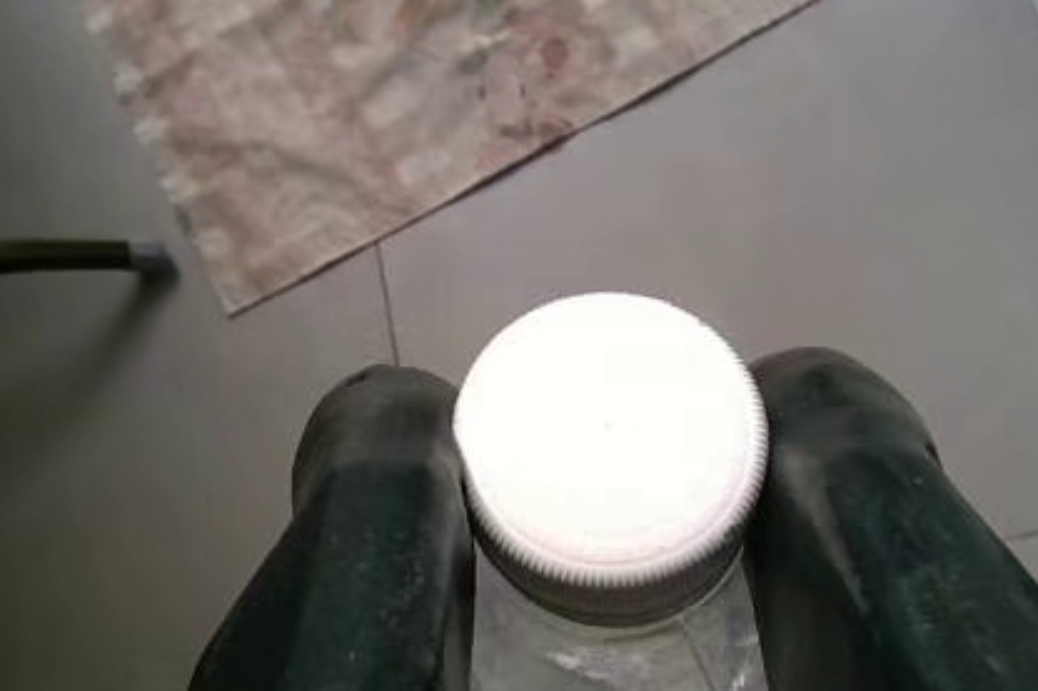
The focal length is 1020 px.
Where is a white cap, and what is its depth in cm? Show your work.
Location: (610, 422)
Edge pixels: (610, 295), (610, 622)
Size in the image = 622 − 295 = 327 px
Real size ≈ 3.0 cm
Distance = focal length × real size / size in the image = 1020 × 3.0 / 327 = 9.4 cm
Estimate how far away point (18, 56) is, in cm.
79.2
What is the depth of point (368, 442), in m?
0.077
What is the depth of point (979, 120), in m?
0.722
